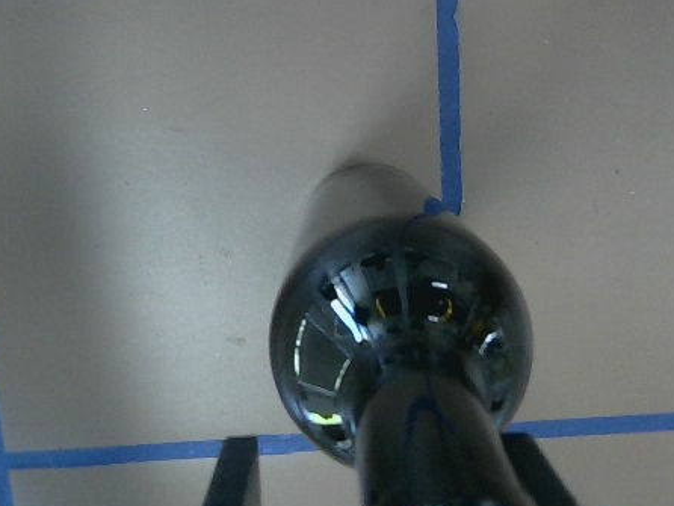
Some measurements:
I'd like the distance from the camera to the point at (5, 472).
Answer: 37.4 cm.
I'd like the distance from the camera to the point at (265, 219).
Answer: 33.9 cm.
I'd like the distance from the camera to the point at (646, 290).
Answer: 34.7 cm.
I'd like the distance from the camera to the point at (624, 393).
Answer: 36.1 cm.
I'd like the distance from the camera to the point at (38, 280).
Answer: 34.8 cm.
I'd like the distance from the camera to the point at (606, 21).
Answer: 31.4 cm.
